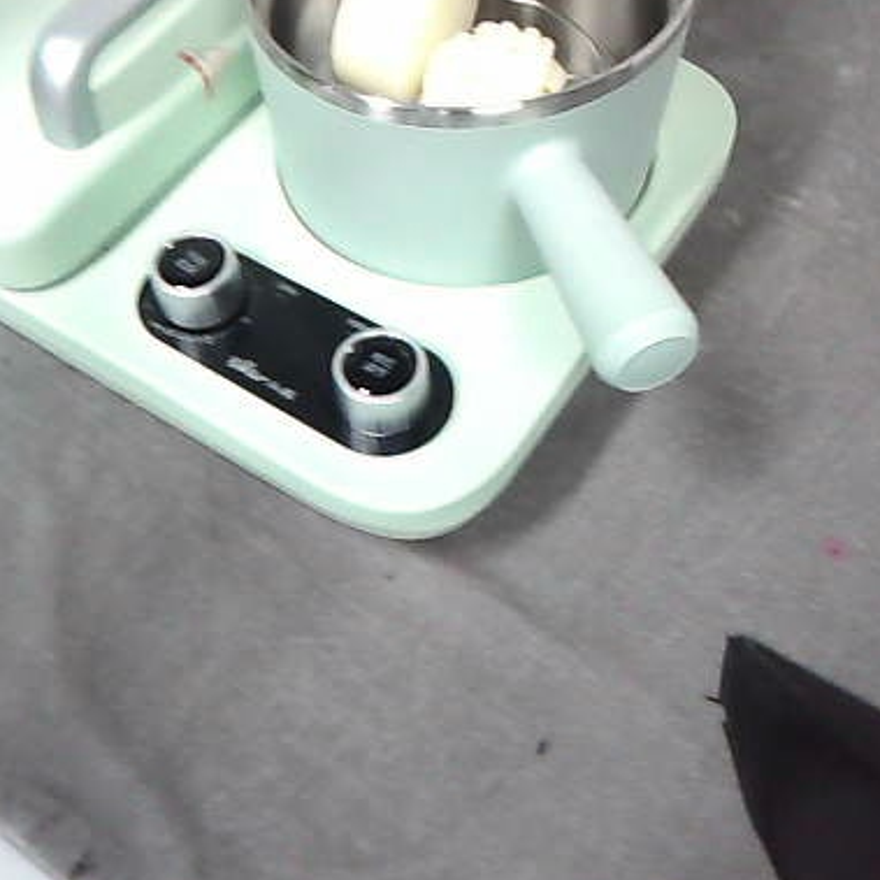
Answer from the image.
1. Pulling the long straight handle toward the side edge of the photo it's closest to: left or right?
right
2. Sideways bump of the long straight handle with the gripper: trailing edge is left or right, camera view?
left
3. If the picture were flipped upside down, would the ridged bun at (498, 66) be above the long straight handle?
no
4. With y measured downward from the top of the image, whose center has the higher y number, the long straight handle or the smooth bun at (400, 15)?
the long straight handle
